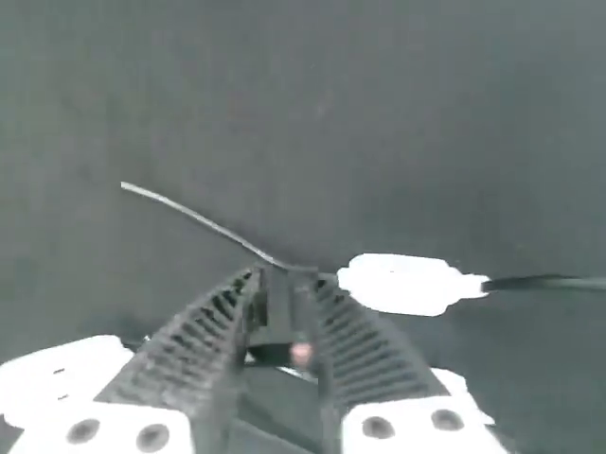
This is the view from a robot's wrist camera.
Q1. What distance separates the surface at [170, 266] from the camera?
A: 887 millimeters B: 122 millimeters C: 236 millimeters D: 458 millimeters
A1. C: 236 millimeters

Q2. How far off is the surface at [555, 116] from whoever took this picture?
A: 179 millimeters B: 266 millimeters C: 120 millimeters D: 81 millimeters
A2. B: 266 millimeters

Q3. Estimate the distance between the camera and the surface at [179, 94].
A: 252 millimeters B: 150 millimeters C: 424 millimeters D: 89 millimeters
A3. A: 252 millimeters

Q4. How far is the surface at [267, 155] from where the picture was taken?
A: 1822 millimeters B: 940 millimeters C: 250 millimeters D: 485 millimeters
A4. C: 250 millimeters

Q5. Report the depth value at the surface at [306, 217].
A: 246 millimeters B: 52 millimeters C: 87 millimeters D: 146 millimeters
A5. A: 246 millimeters

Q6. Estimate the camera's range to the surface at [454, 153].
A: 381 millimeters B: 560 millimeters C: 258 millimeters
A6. C: 258 millimeters

